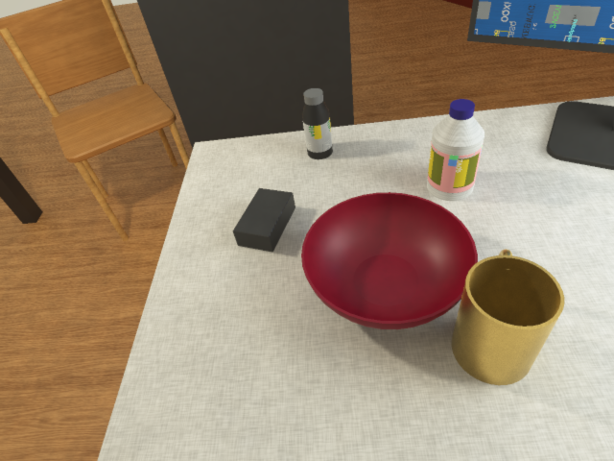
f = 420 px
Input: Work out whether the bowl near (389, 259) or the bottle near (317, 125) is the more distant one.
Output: The bottle is farther.
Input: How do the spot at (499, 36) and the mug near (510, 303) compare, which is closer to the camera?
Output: The mug near (510, 303) is in front.
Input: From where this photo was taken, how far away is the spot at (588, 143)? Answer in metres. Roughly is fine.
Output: It's about 0.65 metres away.
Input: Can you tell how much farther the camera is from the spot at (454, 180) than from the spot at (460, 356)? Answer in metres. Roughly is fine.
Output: Approximately 0.15 metres.
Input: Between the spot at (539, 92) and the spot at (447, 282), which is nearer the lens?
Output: The spot at (447, 282), by the look of it.
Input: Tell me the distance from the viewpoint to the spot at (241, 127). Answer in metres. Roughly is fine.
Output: 1.68 metres from the camera.
